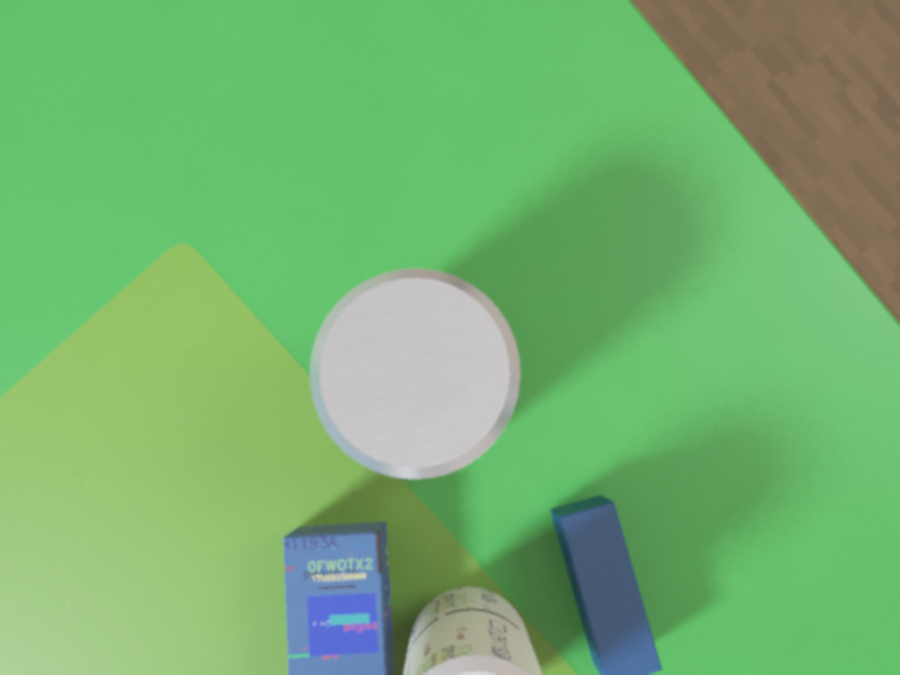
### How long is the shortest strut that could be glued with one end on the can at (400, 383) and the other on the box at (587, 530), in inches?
1.7

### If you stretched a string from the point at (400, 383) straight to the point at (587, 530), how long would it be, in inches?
4.7

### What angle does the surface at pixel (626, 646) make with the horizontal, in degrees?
0

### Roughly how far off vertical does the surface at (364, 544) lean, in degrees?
90

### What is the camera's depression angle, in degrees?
85

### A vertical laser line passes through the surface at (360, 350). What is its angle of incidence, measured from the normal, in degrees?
0

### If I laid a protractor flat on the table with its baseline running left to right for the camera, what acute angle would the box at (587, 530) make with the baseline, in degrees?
75

